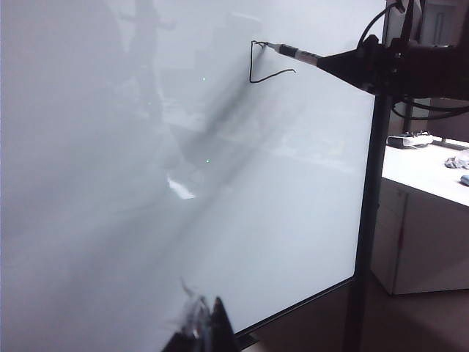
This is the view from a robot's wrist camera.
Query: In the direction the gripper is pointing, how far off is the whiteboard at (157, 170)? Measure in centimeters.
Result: 33.1
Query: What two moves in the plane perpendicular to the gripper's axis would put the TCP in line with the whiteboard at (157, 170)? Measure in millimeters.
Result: left: 107, then down: 131
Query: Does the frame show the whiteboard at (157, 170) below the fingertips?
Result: no
